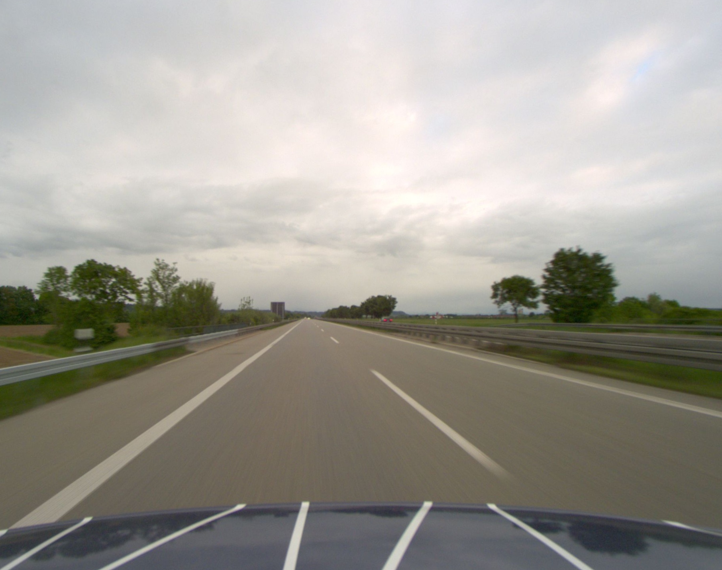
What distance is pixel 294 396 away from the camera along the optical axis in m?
7.29

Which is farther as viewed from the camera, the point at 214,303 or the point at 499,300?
the point at 499,300

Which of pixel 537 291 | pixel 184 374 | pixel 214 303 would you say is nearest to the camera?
pixel 184 374

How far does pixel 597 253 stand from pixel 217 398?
4775 cm

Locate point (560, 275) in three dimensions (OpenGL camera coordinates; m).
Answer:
(22.25, 0.81, -46.10)

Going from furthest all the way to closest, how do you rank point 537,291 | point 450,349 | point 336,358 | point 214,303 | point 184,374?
1. point 537,291
2. point 214,303
3. point 450,349
4. point 336,358
5. point 184,374

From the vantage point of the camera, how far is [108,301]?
1952 inches

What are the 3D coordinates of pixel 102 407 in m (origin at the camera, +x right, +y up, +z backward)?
(-5.12, -2.39, -6.28)

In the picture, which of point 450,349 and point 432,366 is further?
point 450,349

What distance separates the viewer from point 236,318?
4635 centimetres

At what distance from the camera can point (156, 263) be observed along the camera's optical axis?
40.3 meters

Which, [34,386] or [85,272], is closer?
[34,386]

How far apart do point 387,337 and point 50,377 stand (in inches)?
804

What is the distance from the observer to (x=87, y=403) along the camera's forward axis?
658cm

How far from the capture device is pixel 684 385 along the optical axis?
839cm

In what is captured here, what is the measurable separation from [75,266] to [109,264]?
14.6ft

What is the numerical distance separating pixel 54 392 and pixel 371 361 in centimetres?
924

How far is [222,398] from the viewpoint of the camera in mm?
7092

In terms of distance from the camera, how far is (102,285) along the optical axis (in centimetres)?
4716

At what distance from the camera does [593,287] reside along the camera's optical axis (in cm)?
4293

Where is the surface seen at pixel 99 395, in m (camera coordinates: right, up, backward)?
(-6.04, -2.51, -7.31)

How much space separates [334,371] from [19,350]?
138 ft

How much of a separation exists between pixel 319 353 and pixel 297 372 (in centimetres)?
510
